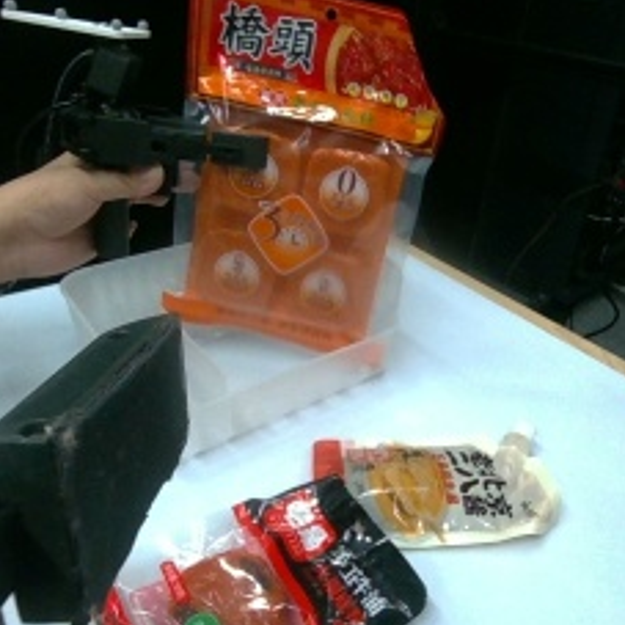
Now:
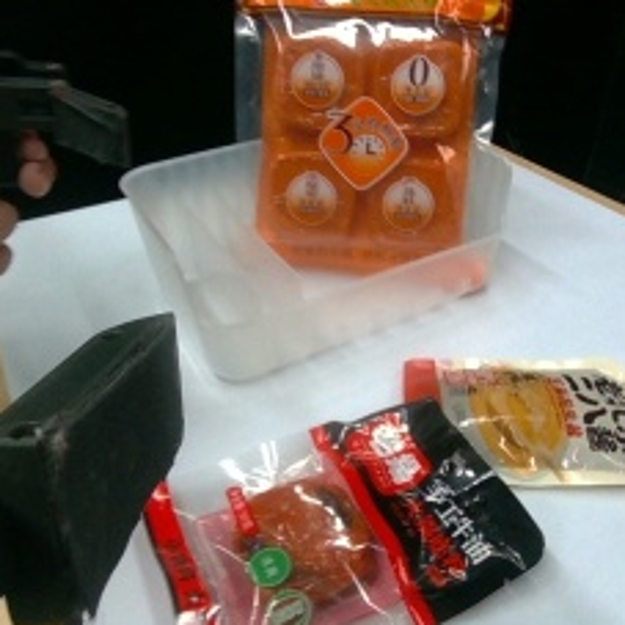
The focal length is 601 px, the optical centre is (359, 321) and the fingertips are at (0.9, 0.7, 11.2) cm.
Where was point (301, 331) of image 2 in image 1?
[225, 416]
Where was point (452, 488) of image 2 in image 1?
[354, 552]
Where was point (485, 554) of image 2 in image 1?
[380, 607]
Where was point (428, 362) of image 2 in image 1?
[334, 442]
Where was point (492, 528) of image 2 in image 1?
[386, 585]
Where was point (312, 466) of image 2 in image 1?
[235, 539]
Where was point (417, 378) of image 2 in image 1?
[324, 457]
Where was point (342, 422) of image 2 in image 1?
[261, 499]
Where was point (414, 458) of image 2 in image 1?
[322, 528]
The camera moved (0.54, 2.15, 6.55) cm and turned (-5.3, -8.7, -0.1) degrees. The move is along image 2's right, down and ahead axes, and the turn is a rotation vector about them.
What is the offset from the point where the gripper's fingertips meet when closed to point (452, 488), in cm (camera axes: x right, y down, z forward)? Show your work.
Match in image 1: (354, 552)
Lens distortion: small
With the camera's turn undone = (354, 552) rotated by (5.3, 8.7, 0.1) degrees = (444, 492)
Parallax in x = 444 - 452 = -8 px, too small to triangulate
Depth by eye ≈ 28.1 cm
Right of the camera = (x - centre x) × depth / focal length = (452 - 359) × 28.1 / 601 = 4.3 cm
Down from the camera = (y - centre y) × depth / focal length = (488 - 321) × 28.1 / 601 = 7.8 cm
From the fingertips = (right, down, depth) - fingertips = (4.3, 7.8, 28.1) - (0.9, 0.7, 11.2) = (3.4, 7.1, 16.9) cm
Would closing now pinch that exact spot? no
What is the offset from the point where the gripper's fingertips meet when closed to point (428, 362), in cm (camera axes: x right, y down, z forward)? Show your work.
Match in image 1: (334, 442)
Lens distortion: small, but the shift is too small to rely on once the turn is undone
Depth by eye ≈ 36.5 cm
Right of the camera = (x - centre x) × depth / focal length = (428 - 359) × 36.5 / 601 = 4.2 cm
Down from the camera = (y - centre y) × depth / focal length = (362 - 321) × 36.5 / 601 = 2.5 cm
From the fingertips = (right, down, depth) - fingertips = (4.2, 2.5, 36.5) - (0.9, 0.7, 11.2) = (3.3, 1.8, 25.3) cm
Would closing now pinch that exact spot? no
